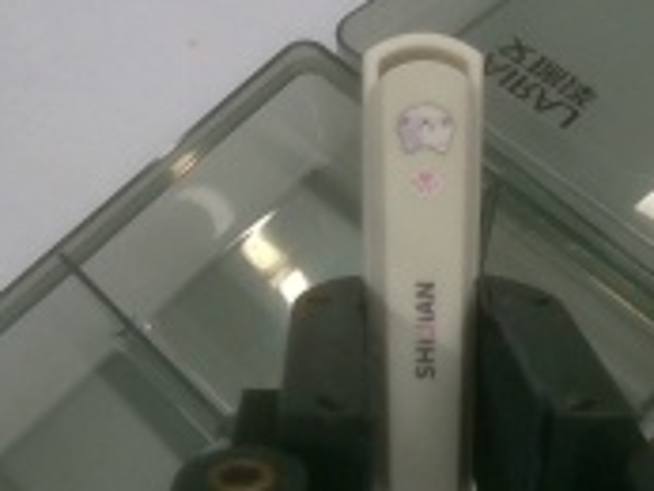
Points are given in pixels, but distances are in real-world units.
| est. distance pixel x=168, y=292 to pixel x=270, y=134 | 42 mm |
| pixel x=270, y=134 z-depth | 176 mm |
| pixel x=629, y=160 to pixel x=62, y=322 straight line | 129 mm |
| range to pixel x=77, y=62 | 222 mm |
| range pixel x=77, y=62 to pixel x=466, y=168 | 164 mm |
